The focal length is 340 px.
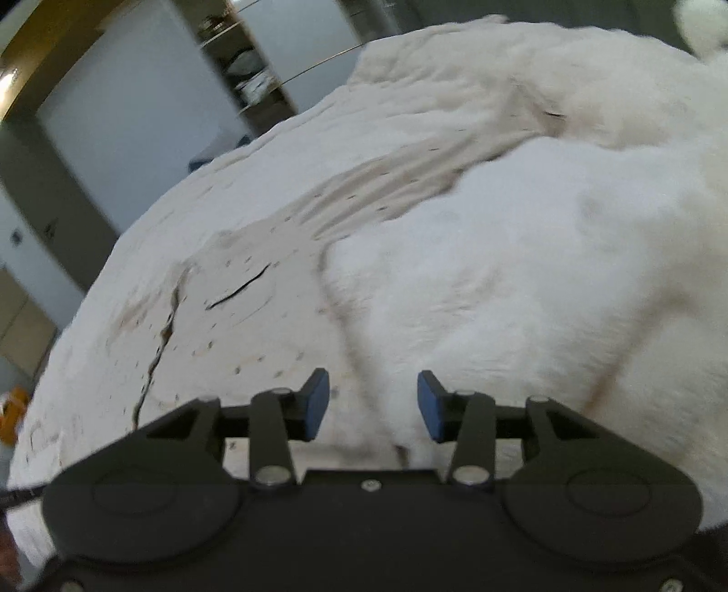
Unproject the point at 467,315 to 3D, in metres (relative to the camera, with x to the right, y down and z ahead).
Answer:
(0.066, 0.007, 0.227)

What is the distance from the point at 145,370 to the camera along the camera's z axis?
0.402 meters

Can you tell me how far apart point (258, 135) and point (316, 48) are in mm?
710

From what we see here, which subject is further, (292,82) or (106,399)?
(292,82)

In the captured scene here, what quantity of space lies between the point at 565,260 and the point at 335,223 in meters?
0.279

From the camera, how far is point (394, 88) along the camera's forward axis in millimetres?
812

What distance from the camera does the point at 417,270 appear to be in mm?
280

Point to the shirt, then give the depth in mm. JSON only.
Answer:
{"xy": [255, 292], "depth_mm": 372}

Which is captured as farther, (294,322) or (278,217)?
(278,217)

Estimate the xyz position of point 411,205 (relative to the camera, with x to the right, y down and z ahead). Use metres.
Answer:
(0.045, -0.114, 0.368)

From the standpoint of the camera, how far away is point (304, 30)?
1550 millimetres

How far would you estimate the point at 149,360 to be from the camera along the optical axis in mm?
415

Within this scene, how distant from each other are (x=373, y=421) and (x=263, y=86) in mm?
2259

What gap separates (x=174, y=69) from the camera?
5.556 ft

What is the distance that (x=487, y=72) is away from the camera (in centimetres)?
50.6

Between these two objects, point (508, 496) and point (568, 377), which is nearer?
point (508, 496)

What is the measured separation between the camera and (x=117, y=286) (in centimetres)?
88.2

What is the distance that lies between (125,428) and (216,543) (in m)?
0.437
